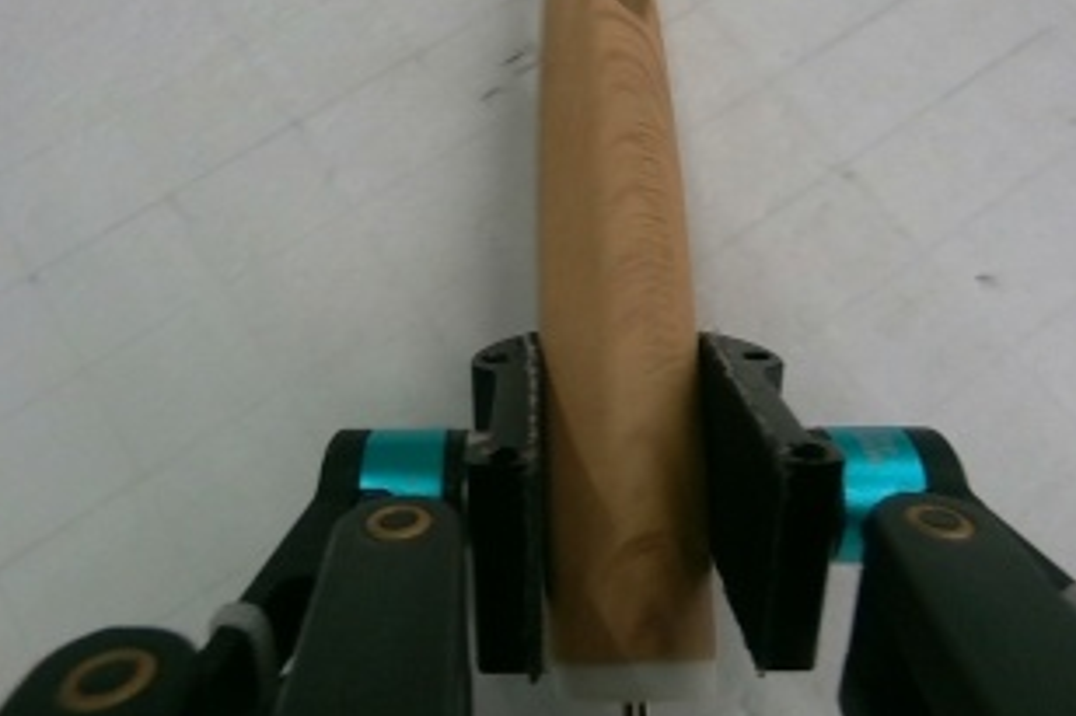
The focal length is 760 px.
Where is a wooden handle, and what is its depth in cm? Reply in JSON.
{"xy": [630, 557], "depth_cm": 8.3}
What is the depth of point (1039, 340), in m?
0.113
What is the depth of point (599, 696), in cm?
8.2
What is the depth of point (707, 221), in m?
0.120
